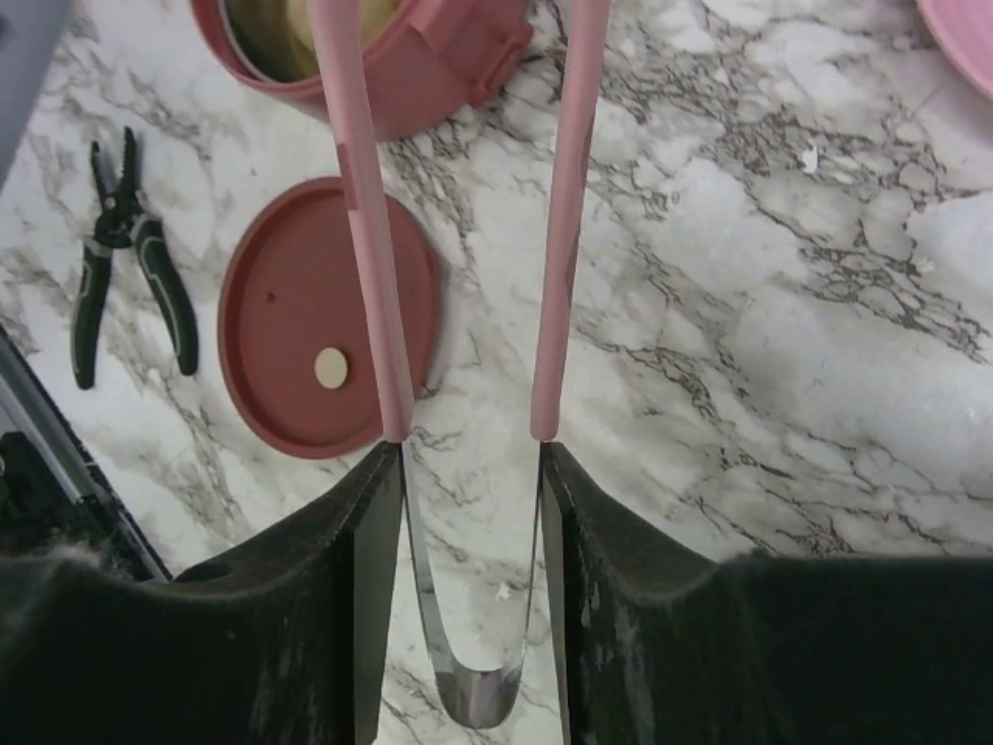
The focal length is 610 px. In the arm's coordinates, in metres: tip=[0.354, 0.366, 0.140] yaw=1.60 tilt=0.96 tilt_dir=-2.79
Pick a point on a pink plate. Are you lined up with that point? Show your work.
Pink plate: pixel (959, 24)
Spot straight below the gripper: (613, 426)
Error right in the image: about 0.123 m
Error up in the image: about 0.130 m
Image right, in the arm's axes = (cos(yaw), sin(yaw)) = (cos(1.60), sin(1.60)) = (-0.029, 1.000)
Image up, in the arm's axes = (-sin(yaw), cos(yaw)) = (-1.000, -0.029)
Move = error right * image right + error up * image up = 0.123 * (-0.029, 1.000) + 0.130 * (-1.000, -0.029) = (-0.134, 0.119) m
New position = tip + move = (0.354, 0.366) + (-0.134, 0.119) = (0.220, 0.485) m
Length of the move = sqrt((-0.134)^2 + 0.119^2) = 0.179 m
Lined up (within 0.02 m)? 0.179 >= 0.02, so no
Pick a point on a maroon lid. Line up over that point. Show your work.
Maroon lid: pixel (290, 295)
Spot straight below the gripper: (613, 426)
Error right in the image: about -0.176 m
Error up in the image: about 0.071 m
Image right, in the arm's axes = (cos(yaw), sin(yaw)) = (cos(1.60), sin(1.60)) = (-0.029, 1.000)
Image up, in the arm's axes = (-sin(yaw), cos(yaw)) = (-1.000, -0.029)
Move = error right * image right + error up * image up = -0.176 * (-0.029, 1.000) + 0.071 * (-1.000, -0.029) = (-0.066, -0.178) m
New position = tip + move = (0.354, 0.366) + (-0.066, -0.178) = (0.288, 0.188) m
Length of the move = sqrt((-0.066)^2 + (-0.178)^2) = 0.190 m
Lined up before the move (within 0.02 m)? 0.190 >= 0.02, so no
